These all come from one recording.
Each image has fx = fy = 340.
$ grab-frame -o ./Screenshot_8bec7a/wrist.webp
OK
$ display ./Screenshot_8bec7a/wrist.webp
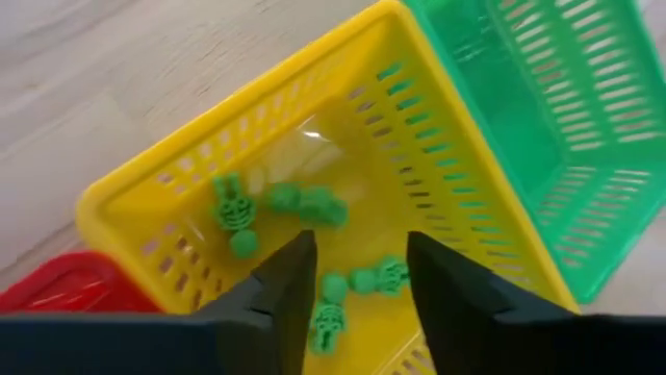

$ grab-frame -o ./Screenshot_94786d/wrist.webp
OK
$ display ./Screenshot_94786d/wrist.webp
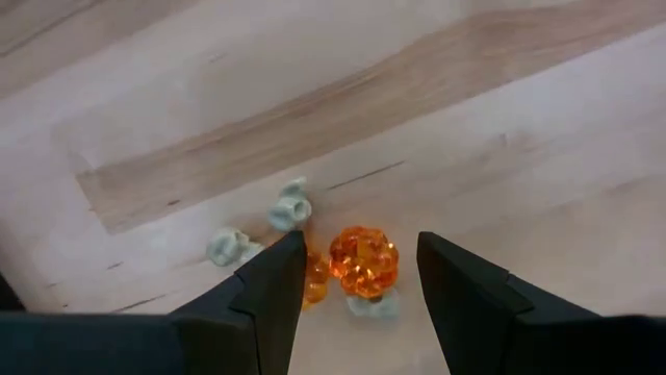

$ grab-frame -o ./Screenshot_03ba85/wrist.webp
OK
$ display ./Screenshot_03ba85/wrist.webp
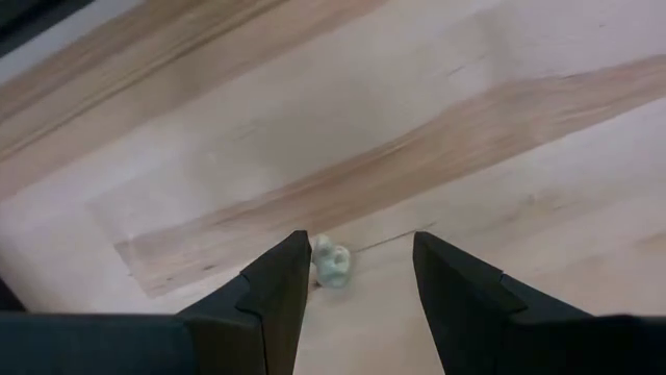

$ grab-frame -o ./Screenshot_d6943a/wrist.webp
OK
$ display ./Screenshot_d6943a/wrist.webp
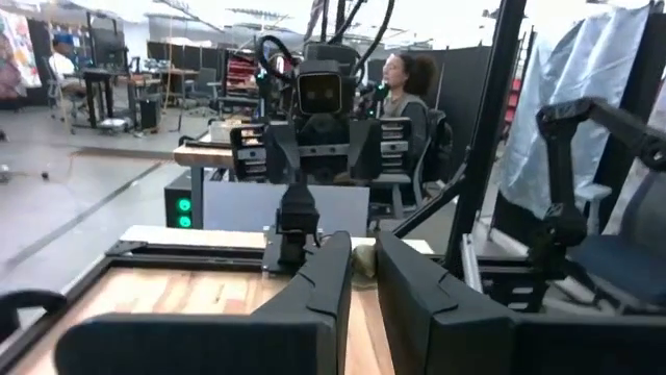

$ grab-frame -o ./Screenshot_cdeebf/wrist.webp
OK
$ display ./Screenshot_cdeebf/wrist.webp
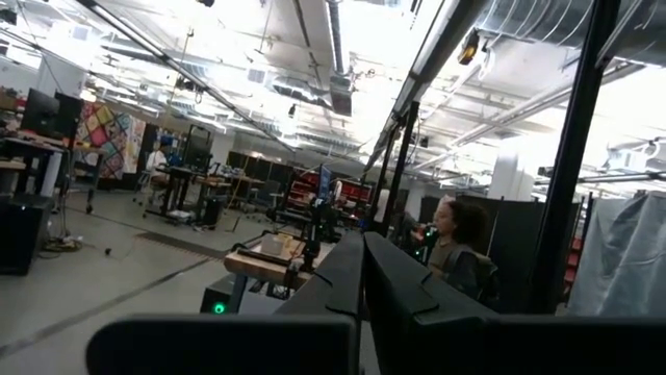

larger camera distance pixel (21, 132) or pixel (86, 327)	pixel (21, 132)
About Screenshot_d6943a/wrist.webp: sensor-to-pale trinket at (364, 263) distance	10 cm
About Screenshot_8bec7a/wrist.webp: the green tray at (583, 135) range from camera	20 cm
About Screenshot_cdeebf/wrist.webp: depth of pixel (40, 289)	255 cm
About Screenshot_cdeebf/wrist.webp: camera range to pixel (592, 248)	250 cm
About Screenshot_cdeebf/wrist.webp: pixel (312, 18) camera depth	357 cm
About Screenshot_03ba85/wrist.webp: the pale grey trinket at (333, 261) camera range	11 cm
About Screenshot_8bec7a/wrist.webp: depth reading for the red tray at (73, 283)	8 cm
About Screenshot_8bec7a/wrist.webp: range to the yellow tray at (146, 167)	8 cm
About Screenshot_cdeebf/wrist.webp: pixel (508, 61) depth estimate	333 cm
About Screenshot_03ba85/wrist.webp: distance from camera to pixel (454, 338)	8 cm
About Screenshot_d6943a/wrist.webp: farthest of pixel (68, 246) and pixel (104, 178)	pixel (104, 178)
